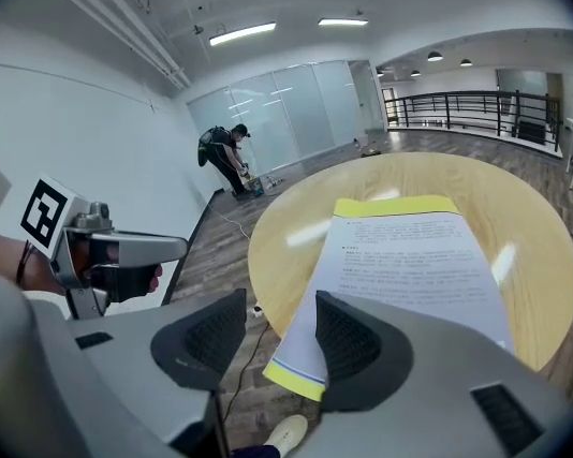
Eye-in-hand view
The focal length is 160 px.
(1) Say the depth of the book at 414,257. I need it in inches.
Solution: About 5.8in
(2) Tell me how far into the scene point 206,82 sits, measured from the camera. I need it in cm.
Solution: About 257.6cm
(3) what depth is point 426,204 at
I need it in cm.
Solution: About 19.8cm
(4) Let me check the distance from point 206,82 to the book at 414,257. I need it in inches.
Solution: About 179.1in
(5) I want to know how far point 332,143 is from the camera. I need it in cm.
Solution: About 406.4cm
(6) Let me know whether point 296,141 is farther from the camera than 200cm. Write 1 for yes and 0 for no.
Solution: 1
